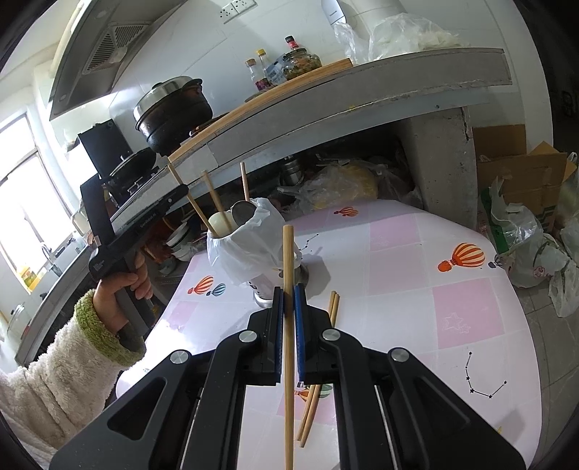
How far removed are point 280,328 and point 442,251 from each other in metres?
0.335

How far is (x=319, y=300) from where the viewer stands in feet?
1.170

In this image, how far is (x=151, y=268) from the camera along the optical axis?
1.095 metres

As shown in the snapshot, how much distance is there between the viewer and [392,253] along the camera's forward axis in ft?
1.166

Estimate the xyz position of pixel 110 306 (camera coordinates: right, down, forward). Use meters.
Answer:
(-0.234, 0.090, 0.216)

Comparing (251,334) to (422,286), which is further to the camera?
(422,286)

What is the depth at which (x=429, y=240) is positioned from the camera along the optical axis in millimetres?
330

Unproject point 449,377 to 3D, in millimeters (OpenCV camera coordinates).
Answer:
(185, 157, 163)

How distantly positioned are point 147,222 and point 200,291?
1.200ft

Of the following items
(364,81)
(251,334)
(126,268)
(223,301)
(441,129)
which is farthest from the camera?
(223,301)

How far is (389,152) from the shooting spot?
665mm

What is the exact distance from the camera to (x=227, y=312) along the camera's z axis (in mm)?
439

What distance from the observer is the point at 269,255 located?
32.8 cm

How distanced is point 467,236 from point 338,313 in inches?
10.59

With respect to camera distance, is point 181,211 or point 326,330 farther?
point 181,211

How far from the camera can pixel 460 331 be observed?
0.196 metres

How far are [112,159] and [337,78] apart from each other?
1412mm

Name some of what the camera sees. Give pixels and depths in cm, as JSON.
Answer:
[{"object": "bag-lined holder", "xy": [250, 250], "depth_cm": 31.6}, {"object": "tabletop", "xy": [398, 271], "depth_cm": 32.1}, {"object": "bench", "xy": [467, 311], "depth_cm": 20.8}]
